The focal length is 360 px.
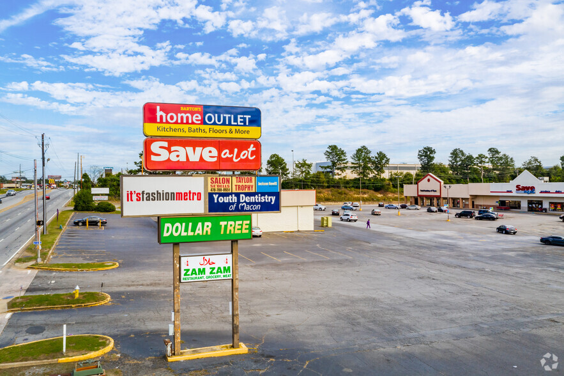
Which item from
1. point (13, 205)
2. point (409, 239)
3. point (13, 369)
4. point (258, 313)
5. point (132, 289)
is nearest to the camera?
point (13, 369)

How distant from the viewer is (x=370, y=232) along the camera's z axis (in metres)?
52.3

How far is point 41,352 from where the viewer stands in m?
12.4

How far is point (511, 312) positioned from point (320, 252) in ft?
64.3

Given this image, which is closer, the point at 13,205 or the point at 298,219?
the point at 298,219

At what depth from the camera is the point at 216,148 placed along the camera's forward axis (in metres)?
13.9

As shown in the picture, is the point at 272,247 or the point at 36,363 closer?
the point at 36,363

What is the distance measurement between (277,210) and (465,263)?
23.1 m

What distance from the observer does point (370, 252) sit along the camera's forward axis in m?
36.0

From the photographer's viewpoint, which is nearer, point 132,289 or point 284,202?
point 132,289

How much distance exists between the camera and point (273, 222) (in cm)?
5259

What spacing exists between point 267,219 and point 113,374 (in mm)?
41367

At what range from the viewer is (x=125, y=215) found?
12.0 meters

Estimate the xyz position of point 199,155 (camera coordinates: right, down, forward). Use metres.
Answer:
(-3.11, -1.22, 13.71)

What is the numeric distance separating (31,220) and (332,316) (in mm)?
53922

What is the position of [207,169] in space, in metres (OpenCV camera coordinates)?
(-2.85, -0.69, 13.86)

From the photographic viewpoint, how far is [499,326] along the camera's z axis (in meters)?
16.0

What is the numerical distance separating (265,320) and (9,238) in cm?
3731

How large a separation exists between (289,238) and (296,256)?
477 inches

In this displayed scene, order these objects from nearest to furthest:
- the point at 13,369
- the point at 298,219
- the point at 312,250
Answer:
the point at 13,369 < the point at 312,250 < the point at 298,219

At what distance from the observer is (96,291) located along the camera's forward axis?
69.3ft

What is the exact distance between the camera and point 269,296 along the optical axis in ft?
67.6

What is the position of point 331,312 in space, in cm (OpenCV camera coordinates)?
(244, 608, 1780)
